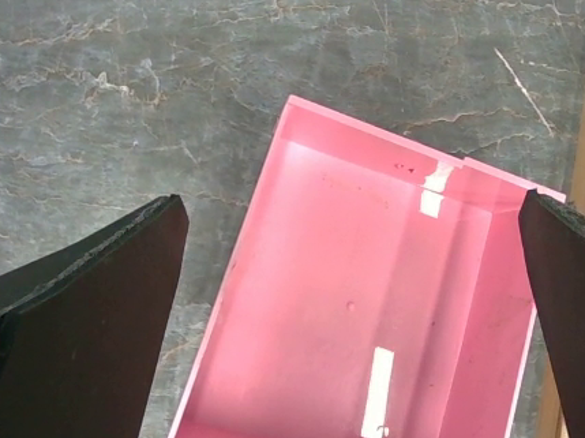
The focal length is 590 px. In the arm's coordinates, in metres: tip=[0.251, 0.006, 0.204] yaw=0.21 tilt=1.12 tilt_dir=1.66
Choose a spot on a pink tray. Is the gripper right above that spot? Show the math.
Pink tray: at (360, 362)
Where the gripper would land: (275, 242)
Error right in the image: about 0.049 m
Error up in the image: about -0.066 m
Image right, in the arm's axes = (cos(yaw), sin(yaw)) = (cos(0.21), sin(0.21)) = (0.978, 0.208)
Image up, in the arm's axes = (-sin(yaw), cos(yaw)) = (-0.208, 0.978)
Move = error right * image right + error up * image up = 0.049 * (0.978, 0.208) + (-0.066) * (-0.208, 0.978) = (0.062, -0.054) m
New position = tip + move = (0.251, 0.006) + (0.062, -0.054) = (0.313, -0.048) m
Length of the move = sqrt(0.062^2 + (-0.054)^2) = 0.082 m
Lined up (within 0.02 m)? 0.082 >= 0.02, so no
